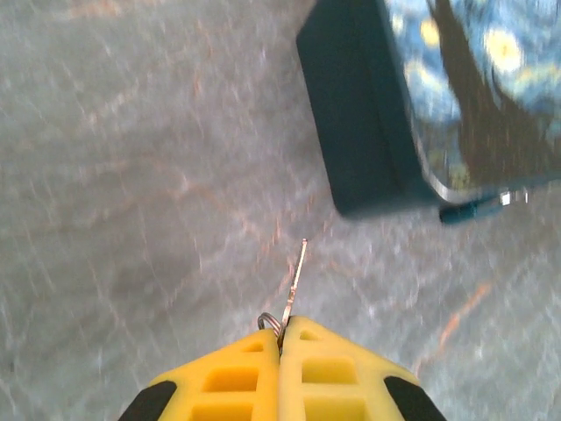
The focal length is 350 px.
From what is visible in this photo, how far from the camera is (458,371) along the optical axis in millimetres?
201

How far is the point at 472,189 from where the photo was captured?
13.0cm

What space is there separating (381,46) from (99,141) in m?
0.13

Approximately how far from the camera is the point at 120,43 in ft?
0.57

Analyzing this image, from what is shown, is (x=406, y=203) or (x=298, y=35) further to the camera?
(x=298, y=35)

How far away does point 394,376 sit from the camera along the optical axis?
0.06 metres

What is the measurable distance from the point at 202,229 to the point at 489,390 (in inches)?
7.69

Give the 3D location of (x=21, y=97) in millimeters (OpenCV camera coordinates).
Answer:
(-115, -51, 154)

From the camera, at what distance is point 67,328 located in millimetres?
144

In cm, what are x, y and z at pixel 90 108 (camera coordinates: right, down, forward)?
(-8.8, -4.9, 16.3)

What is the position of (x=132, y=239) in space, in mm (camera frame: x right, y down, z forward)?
(-66, 13, 158)

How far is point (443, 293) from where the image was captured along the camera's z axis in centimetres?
20.7

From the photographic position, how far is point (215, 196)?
0.17 metres

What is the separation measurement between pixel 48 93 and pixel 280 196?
0.396ft

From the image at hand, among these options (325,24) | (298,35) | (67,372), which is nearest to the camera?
(67,372)

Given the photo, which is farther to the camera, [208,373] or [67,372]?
[67,372]

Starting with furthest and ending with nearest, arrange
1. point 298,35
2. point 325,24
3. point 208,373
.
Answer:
point 298,35 > point 325,24 > point 208,373

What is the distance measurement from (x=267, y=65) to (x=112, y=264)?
0.444 ft

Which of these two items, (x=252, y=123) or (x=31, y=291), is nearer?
(x=31, y=291)

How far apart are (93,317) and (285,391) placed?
12.1cm

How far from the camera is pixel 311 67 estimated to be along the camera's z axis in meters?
0.20

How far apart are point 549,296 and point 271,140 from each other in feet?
0.72

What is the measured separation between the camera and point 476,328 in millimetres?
211
